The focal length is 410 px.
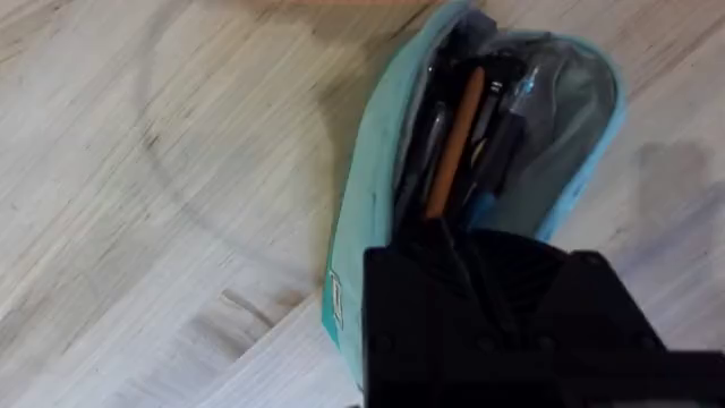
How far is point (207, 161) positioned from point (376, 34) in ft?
0.44

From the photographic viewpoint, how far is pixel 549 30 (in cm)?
25.9

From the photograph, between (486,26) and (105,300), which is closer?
(486,26)

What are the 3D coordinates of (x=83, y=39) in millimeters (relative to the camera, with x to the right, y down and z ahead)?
(-164, -101, 245)

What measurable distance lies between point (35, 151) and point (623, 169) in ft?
1.28

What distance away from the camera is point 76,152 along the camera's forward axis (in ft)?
0.86

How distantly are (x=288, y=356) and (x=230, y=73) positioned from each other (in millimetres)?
204

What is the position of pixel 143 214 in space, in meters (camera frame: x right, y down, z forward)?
(-0.144, 0.004, 0.275)

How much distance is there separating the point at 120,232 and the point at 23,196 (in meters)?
0.06

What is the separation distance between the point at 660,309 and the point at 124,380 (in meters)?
0.41

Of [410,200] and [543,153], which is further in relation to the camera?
[410,200]

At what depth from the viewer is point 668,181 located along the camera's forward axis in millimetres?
291

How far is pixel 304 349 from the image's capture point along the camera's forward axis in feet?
1.02

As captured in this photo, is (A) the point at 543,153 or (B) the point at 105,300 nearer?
(A) the point at 543,153

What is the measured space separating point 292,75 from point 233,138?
0.06 m

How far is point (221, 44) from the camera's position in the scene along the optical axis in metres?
0.25

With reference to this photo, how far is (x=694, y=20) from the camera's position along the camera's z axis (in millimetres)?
263

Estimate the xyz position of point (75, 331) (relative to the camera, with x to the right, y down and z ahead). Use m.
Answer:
(-0.203, 0.088, 0.295)

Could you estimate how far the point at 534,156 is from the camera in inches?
8.75

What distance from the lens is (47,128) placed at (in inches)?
10.12

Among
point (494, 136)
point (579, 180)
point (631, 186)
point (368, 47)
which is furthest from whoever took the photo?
point (631, 186)

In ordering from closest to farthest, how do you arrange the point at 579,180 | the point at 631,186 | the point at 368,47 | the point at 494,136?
1. the point at 579,180
2. the point at 494,136
3. the point at 368,47
4. the point at 631,186

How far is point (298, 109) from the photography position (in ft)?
0.86
